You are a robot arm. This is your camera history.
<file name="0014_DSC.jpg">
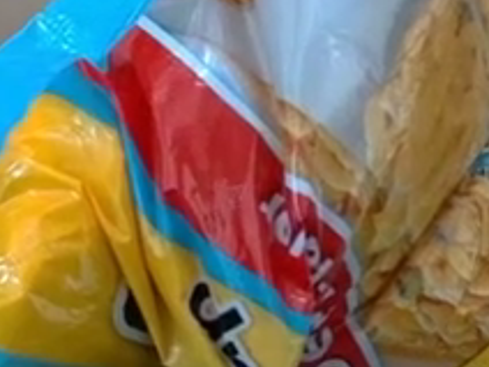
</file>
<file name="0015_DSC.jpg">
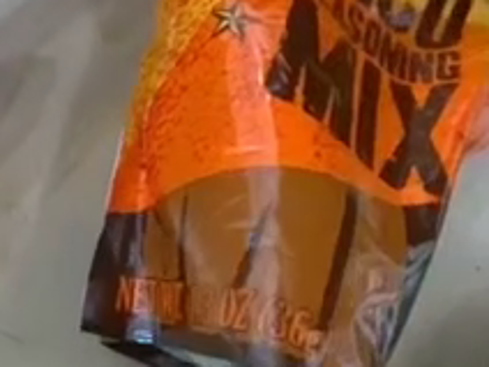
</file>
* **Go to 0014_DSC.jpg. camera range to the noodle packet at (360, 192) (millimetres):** 90
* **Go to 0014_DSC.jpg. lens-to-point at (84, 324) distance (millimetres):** 84
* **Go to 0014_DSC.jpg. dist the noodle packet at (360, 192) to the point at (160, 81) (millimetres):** 27
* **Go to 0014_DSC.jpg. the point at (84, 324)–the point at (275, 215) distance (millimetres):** 25
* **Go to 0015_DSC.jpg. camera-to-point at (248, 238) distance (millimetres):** 91
